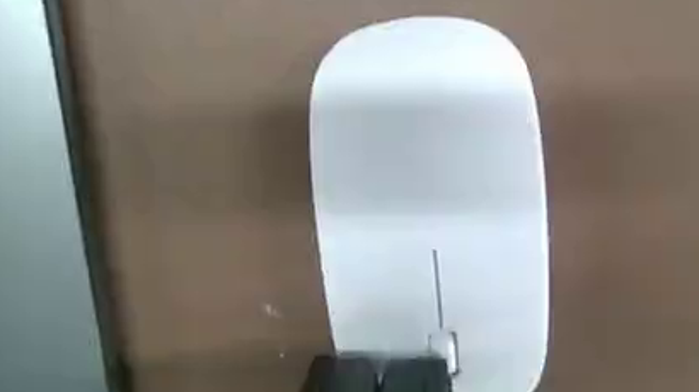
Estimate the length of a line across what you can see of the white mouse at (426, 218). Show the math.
Physical size ≈ 6.0 cm
Endpoints: (317, 227), (547, 209)
Size in the image = sqrt((547 - 317)^2 + (227 - 209)^2) = 231 px
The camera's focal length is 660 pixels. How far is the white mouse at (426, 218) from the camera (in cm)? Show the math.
Distance from the camera = focal length * physical size / size in the image = 660 * 6.0 / 231 = 17.1 cm
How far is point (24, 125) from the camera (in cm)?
16.7
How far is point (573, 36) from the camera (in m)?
0.17
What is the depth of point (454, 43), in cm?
16.5
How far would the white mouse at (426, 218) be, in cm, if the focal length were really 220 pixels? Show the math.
Distance from the camera = focal length * physical size / size in the image = 220 * 6.0 / 231 = 5.7 cm
